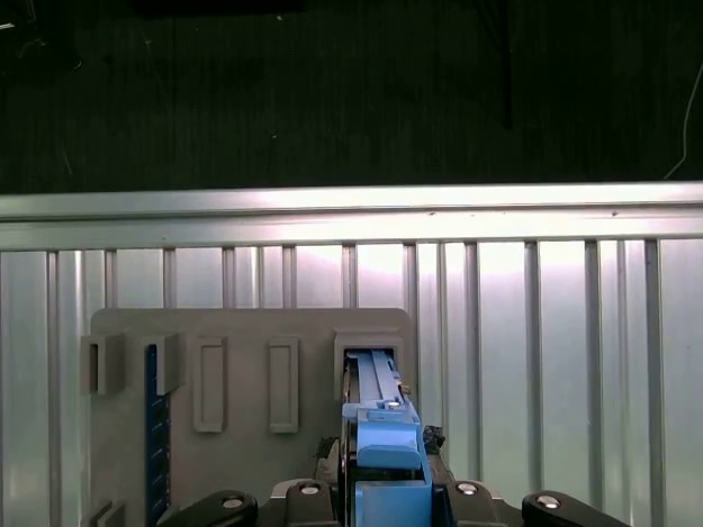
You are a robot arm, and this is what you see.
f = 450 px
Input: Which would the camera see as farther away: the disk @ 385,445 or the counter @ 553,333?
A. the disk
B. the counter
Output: B
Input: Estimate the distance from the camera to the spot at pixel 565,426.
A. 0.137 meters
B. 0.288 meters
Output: B
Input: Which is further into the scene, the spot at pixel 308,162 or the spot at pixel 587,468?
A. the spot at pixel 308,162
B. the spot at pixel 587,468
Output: A
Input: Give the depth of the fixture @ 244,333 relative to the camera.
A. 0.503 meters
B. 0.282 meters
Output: B
